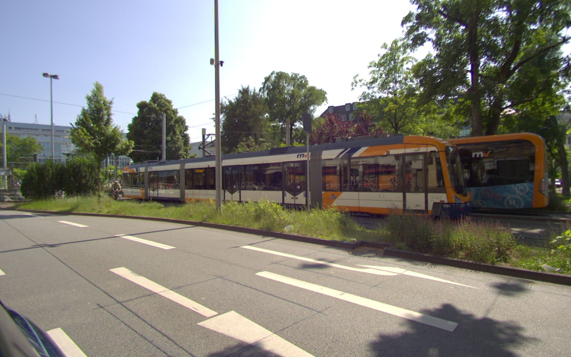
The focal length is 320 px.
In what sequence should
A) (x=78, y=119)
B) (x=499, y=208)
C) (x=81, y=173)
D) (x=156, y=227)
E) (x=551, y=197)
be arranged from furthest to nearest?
1. (x=81, y=173)
2. (x=78, y=119)
3. (x=499, y=208)
4. (x=551, y=197)
5. (x=156, y=227)

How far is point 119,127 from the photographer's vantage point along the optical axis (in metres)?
18.4

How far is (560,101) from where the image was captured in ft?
60.5

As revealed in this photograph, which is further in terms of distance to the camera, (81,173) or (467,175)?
(81,173)

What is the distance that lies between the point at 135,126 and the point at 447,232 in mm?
49910

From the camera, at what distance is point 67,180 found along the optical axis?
21.7 m

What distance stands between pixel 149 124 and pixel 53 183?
95.2ft

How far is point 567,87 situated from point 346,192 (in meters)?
15.8

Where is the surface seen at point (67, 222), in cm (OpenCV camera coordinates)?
(-906, 176, 1314)

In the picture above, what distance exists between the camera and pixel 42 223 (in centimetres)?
1264

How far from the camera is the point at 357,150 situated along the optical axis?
43.8ft

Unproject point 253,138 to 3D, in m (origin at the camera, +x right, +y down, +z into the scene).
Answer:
(-3.29, -4.01, 32.67)

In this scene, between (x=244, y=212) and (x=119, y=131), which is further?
(x=119, y=131)

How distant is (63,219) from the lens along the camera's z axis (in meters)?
14.7

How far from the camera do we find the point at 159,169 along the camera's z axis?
25503 millimetres

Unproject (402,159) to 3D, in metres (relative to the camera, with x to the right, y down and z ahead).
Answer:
(5.31, -0.85, 14.30)

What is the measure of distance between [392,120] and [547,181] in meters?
28.2

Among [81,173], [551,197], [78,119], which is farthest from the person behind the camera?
[81,173]

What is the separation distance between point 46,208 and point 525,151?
23801 millimetres

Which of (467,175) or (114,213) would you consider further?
(114,213)

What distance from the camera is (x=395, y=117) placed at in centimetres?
3736

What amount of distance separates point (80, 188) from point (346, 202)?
19.1 m

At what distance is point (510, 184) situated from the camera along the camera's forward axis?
12.8 m
